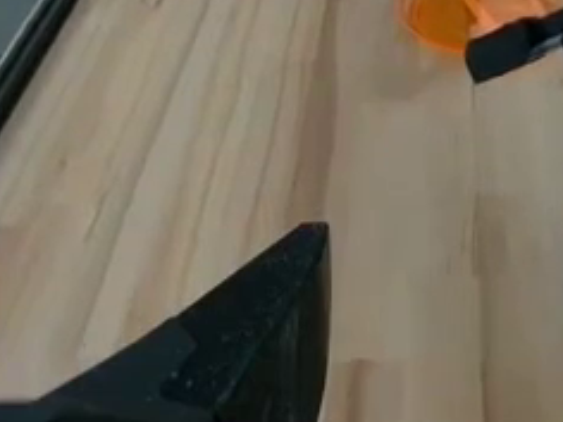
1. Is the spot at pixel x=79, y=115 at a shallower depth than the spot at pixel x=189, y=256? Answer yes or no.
No.
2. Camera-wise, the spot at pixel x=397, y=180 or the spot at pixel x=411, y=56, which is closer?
The spot at pixel x=397, y=180.
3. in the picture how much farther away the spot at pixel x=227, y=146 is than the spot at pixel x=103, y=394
Around 55.7 centimetres.
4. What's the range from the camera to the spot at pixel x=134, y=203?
Around 59.4 centimetres.
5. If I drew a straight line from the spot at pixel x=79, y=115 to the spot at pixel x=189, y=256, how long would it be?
Around 18.9 centimetres.
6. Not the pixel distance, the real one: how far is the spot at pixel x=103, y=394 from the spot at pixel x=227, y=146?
Around 56.2 centimetres.
